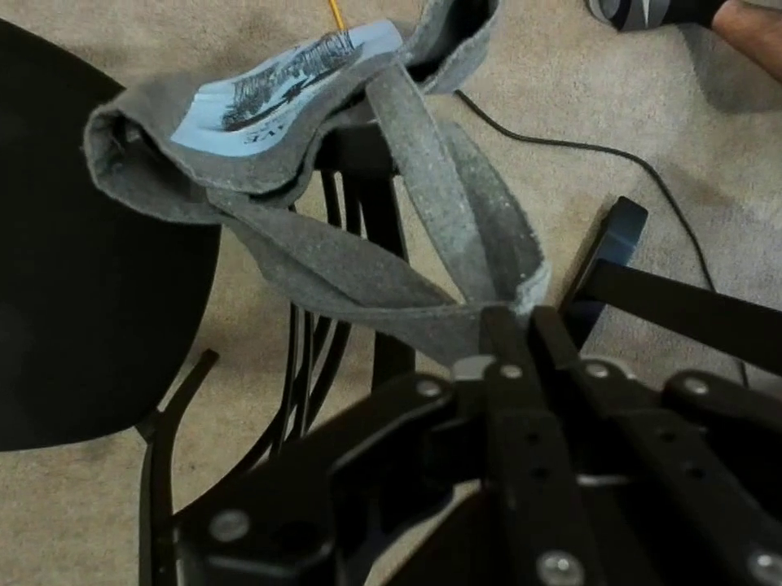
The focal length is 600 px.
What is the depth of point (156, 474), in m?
0.668
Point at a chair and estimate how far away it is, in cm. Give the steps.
Pixel: (21, 243)
Endpoints: (54, 45), (54, 445)
Span in pixels = 445 - 45 = 400 px
Real span ≈ 43.4 cm
Distance from the camera = focal length × real span / span in pixels = 600 × 43.4 / 400 = 65.1 cm
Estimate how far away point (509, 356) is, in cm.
13.6
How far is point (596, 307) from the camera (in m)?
1.258
